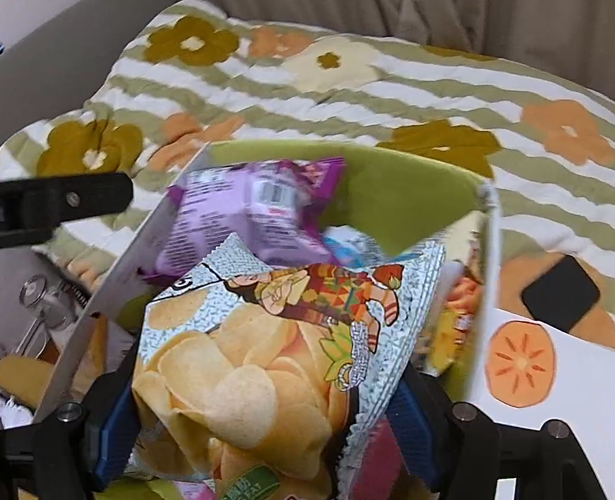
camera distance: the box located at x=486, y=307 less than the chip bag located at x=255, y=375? No
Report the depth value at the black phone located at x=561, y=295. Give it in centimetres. Approx. 50.8 cm
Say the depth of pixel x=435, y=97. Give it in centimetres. Approx. 84.7 cm
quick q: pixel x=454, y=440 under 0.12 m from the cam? Yes
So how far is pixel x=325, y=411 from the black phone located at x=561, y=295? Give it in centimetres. Approx. 62.4 cm
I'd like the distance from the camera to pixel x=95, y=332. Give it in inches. Approx. 8.1 in
